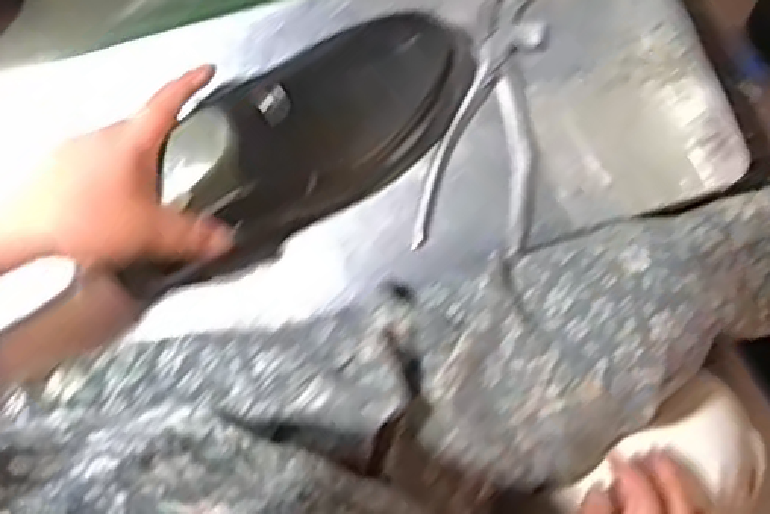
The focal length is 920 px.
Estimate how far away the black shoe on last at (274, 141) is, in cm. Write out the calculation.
Edge pixels: (117, 277), (477, 66)
Physical size ≈ 27.2 cm
Size in pixels = sqrt((477 - 117)^2 + (277 - 66)^2) = 417 px
Depth = focal length * physical size / size in pixels = 920 * 27.2 / 417 = 60.0 cm
